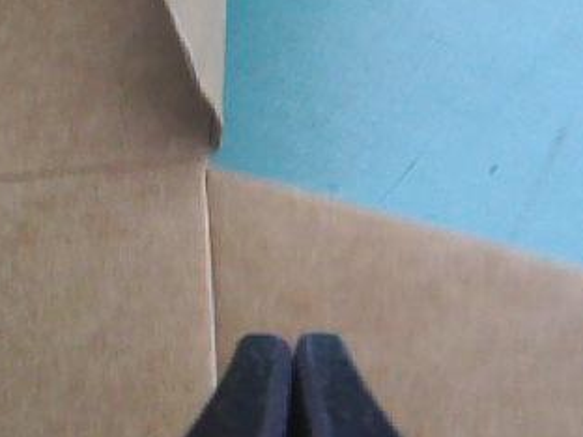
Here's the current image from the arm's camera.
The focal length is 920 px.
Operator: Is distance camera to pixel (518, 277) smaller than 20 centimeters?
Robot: no
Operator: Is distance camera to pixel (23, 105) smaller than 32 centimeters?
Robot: no
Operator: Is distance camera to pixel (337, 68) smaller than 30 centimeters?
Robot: no
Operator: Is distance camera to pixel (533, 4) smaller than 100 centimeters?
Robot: yes
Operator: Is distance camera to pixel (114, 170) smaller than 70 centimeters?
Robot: yes
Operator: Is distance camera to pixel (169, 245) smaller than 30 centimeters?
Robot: no
